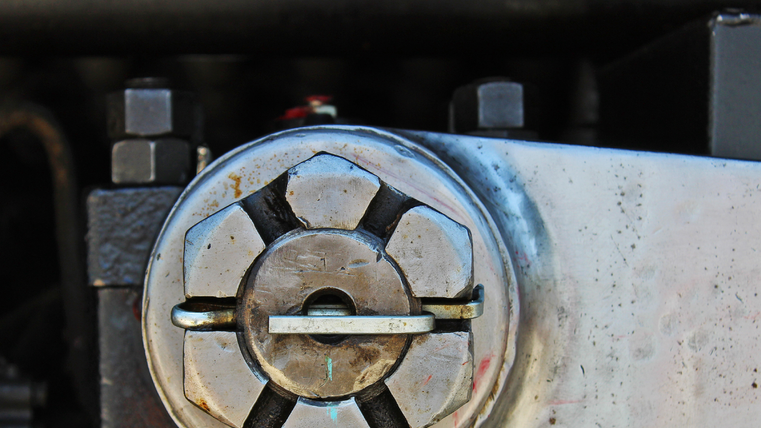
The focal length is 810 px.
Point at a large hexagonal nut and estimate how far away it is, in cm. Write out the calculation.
Location: (150, 111)
Endpoints: (108, 110), (196, 111)
Span in pixels = √((196 - 108)² + (111 - 110)²) = 88 px
Actual span ≈ 3.8 cm
Depth = focal length × actual span / span in pixels = 810 × 3.8 / 88 = 35.0 cm
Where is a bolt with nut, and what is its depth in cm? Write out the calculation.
Location: (152, 133)
Endpoints: (149, 78), (155, 184)
Span in pixels = √((155 - 149)² + (184 - 78)²) = 106 px
Actual span ≈ 4.6 cm
Depth = focal length × actual span / span in pixels = 810 × 4.6 / 106 = 35.2 cm
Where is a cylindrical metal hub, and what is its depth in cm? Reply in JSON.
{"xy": [329, 312], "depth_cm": 29.0}
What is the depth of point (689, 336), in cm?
32.9
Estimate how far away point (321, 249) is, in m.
0.289
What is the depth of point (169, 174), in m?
0.353
